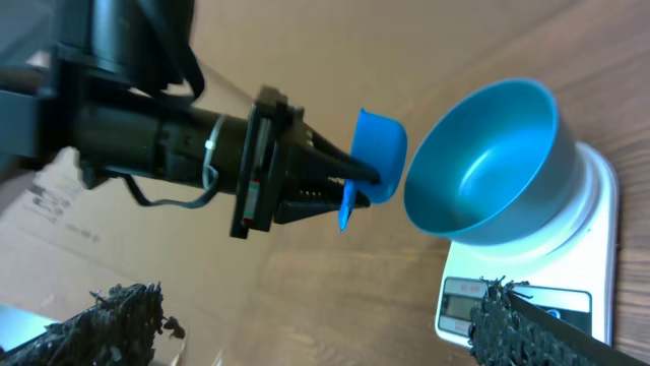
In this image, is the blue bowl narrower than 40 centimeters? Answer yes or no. Yes.
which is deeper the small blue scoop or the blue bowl Probably the blue bowl.
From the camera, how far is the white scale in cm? 26.4 centimeters or so.
